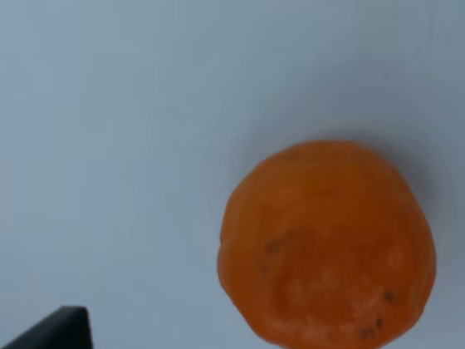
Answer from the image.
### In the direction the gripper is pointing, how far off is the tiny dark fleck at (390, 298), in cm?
3.7 centimeters in the pointing direction.

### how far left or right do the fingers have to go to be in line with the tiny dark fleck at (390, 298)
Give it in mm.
Approximately 38 millimeters to the right.

